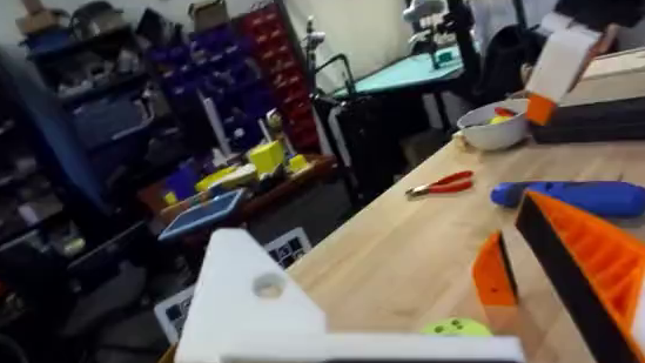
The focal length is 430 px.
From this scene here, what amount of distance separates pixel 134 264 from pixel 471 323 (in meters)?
3.296

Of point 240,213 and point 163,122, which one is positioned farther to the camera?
point 163,122

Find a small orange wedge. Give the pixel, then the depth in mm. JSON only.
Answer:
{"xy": [492, 282], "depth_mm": 478}

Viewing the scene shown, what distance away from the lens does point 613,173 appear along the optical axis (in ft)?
2.129

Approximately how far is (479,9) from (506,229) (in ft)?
5.046

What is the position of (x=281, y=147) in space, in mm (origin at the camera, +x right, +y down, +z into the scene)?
(-185, -154, 1928)

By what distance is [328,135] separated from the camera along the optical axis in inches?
126.73

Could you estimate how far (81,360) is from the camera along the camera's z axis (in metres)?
2.596

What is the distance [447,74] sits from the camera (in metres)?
1.969

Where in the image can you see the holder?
(253,301)

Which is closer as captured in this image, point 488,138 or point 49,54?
point 488,138

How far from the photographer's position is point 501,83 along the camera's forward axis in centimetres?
157.9

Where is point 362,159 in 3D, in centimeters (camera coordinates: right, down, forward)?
(26.3, -14.7, 281.7)

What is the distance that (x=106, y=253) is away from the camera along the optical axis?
10.422 ft

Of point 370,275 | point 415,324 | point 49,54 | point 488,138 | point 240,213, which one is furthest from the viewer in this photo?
point 49,54

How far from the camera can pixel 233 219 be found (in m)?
1.617

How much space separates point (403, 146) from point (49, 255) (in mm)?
2197

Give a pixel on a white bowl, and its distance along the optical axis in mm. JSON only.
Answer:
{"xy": [492, 125], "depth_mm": 846}

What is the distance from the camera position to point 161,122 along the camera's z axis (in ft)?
12.856

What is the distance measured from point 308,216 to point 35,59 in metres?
2.490
